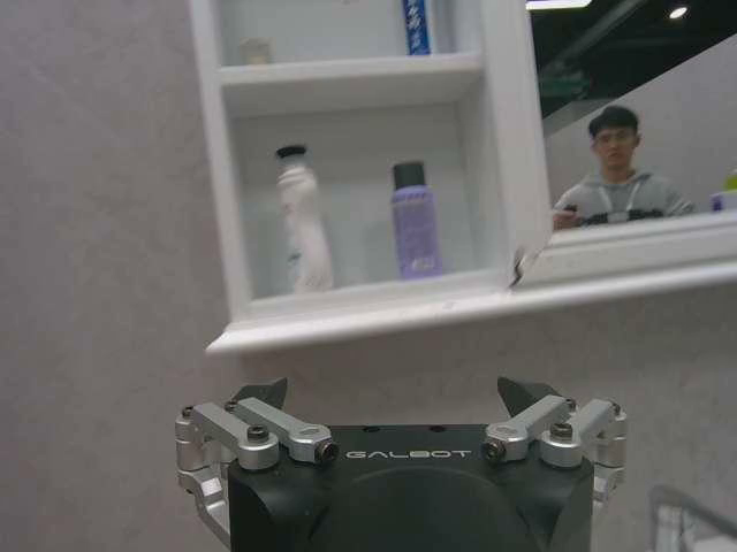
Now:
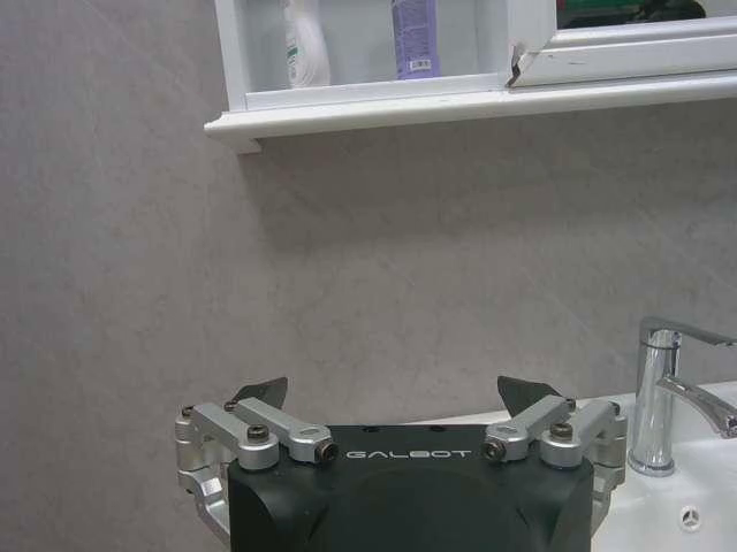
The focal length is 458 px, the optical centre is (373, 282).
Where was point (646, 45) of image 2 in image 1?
[635, 244]
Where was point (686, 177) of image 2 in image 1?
[674, 334]
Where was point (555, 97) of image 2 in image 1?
[556, 297]
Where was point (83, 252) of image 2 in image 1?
[65, 446]
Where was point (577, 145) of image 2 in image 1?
[570, 311]
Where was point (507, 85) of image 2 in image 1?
[509, 287]
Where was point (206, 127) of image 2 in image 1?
[209, 346]
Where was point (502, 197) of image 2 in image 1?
[502, 365]
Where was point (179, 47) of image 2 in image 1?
[173, 233]
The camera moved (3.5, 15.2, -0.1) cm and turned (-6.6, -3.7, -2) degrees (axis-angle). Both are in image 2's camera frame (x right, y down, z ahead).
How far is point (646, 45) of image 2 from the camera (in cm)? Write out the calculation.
In image 1: (635, 244)
Lens distortion: small
With the camera's turn undone = (635, 244) rotated by (6.6, 3.7, 2) degrees = (683, 198)
Disparity in y = 198 - 45 = 153 px
Pixels from centre = 198 - 282 = -84 px
Depth = (focal length * move down - pixels from centre * move ahead) / disparity = (458 * 15.2 - (-84) * (-0.1)) / 153 = (6961.6 - 8.4) / 153 = 6953.2 / 153 = 45.4 cm
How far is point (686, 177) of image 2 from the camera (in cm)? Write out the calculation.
In image 1: (674, 334)
Lens distortion: small
With the camera's turn undone = (674, 334) rotated by (6.6, 3.7, 2) degrees = (714, 294)
Disparity in y = 294 - 177 = 117 px
Pixels from centre = 294 - 282 = 12 px
Depth = (focal length * move down - pixels from centre * move ahead) / disparity = (458 * 15.2 - 12 * (-0.1)) / 117 = (6961.6 - (-1.2)) / 117 = 6962.8 / 117 = 59.5 cm
